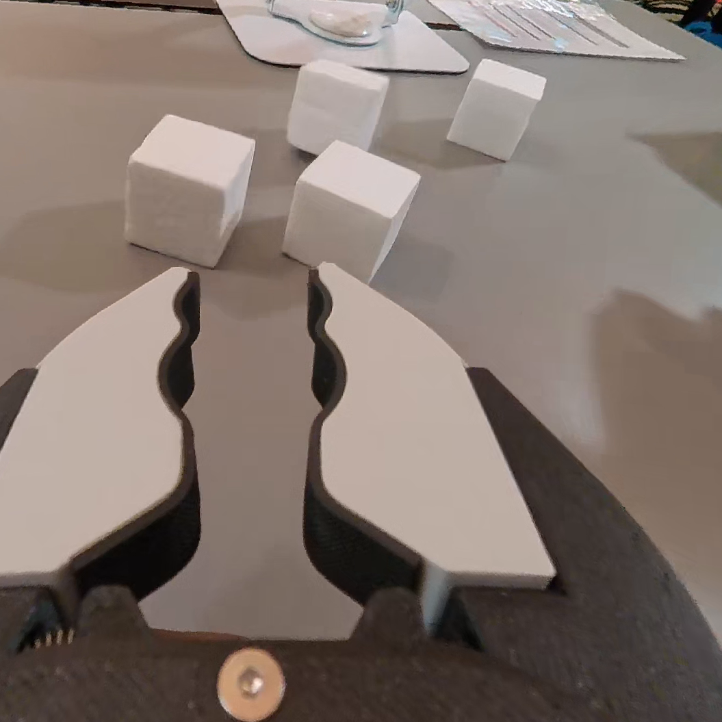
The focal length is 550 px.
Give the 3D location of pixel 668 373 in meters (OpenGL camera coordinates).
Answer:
(0.150, -0.002, -0.317)

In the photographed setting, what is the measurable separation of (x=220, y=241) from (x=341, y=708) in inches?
9.13

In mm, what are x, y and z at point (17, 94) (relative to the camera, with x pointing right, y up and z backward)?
(-229, 178, -315)

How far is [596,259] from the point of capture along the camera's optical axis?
1.223ft

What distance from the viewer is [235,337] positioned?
24.6 centimetres

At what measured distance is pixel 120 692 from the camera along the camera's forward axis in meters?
0.049

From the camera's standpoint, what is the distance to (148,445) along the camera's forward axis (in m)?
0.076

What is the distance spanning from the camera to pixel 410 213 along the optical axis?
1.148 feet

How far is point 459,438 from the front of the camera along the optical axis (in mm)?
86

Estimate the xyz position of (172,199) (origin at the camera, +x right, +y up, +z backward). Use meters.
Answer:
(-0.089, 0.076, -0.239)

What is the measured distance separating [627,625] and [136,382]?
0.070 metres

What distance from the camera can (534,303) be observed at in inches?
12.80

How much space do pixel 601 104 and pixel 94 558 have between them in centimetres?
62.3

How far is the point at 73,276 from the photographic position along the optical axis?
238mm

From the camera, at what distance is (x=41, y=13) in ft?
1.300
